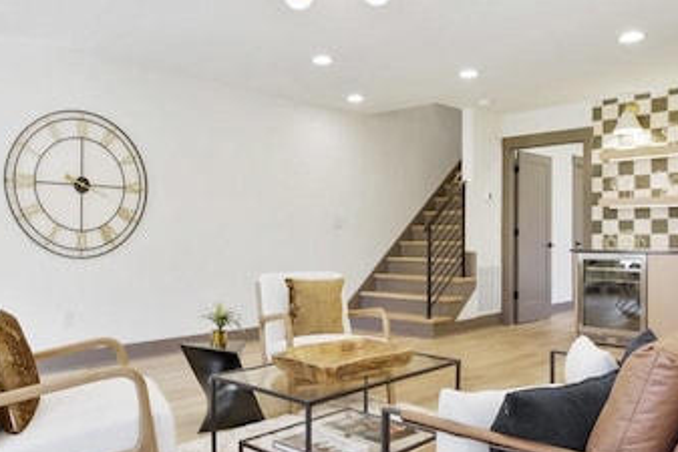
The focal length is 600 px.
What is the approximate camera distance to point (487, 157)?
24.1 feet

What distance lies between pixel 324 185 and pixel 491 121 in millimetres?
2166

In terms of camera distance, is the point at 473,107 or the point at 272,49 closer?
the point at 272,49

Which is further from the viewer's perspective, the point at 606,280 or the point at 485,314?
the point at 485,314

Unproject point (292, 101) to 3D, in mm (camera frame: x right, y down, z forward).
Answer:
(-538, -1375, 6637)

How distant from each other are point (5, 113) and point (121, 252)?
1.45m

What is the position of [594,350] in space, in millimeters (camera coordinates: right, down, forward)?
(781, 390, 1924)

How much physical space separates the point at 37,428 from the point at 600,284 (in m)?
4.94

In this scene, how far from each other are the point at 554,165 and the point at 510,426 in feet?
27.2

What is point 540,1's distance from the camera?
12.9 ft

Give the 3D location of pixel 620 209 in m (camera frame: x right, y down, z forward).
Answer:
(2.82, -0.15, 6.38)

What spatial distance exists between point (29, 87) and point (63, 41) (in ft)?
1.48

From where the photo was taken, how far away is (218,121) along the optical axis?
5854mm

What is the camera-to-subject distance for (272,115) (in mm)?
6411

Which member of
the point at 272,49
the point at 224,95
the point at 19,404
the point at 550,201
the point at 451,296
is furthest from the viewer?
the point at 550,201

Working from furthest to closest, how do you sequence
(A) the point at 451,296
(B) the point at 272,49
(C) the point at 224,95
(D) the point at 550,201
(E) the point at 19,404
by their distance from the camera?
(D) the point at 550,201, (A) the point at 451,296, (C) the point at 224,95, (B) the point at 272,49, (E) the point at 19,404

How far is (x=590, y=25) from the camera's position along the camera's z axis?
14.5 feet

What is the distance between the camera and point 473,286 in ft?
23.2

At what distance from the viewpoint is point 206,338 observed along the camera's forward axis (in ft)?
18.4

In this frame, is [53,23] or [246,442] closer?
[246,442]

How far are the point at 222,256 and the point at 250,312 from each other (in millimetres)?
685

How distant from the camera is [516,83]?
19.8 ft

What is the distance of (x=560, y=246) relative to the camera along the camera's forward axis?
9292 millimetres
